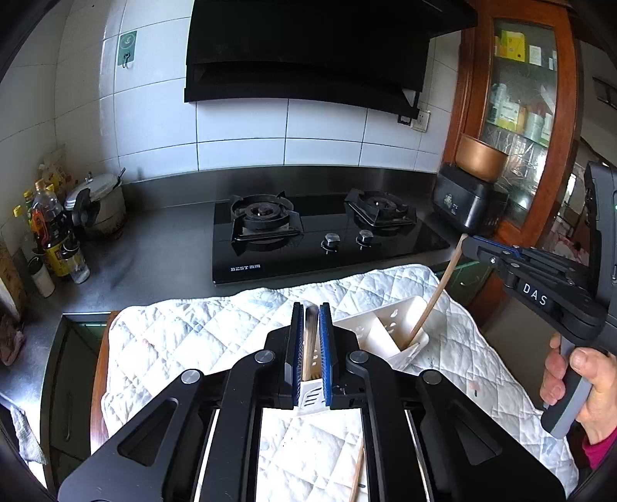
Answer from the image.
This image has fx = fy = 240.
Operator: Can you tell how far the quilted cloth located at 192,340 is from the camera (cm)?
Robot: 35.8
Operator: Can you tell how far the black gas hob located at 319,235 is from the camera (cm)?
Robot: 71.4
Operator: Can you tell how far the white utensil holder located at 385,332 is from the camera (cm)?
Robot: 27.3
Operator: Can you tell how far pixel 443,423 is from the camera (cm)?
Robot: 4.3
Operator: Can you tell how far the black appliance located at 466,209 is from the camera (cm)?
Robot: 77.0
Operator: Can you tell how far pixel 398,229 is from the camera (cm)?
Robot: 79.7
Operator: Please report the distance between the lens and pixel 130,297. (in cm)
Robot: 42.9
